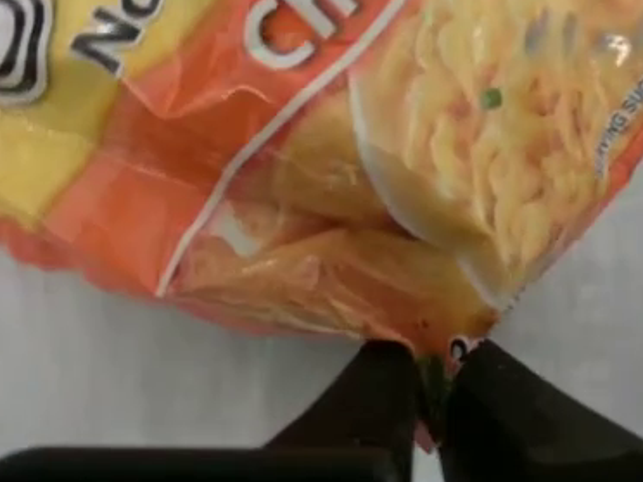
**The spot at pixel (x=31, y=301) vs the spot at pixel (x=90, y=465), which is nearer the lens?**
spot at pixel (x=90, y=465)

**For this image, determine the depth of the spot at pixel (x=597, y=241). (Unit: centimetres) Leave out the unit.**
10.2

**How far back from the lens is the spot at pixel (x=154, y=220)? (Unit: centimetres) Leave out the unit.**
8.7

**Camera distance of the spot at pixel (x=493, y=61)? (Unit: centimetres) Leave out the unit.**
7.3

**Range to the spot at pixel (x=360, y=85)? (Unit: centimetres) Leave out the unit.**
7.4

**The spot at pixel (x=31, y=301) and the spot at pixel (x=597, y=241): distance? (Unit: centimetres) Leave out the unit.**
10.8

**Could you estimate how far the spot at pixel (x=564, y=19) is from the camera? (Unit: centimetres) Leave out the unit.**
7.3

